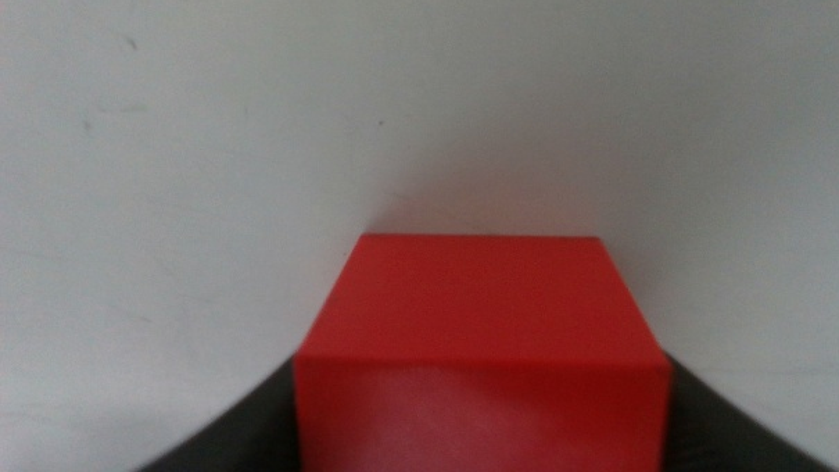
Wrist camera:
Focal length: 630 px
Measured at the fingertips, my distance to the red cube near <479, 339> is 3.0 cm.
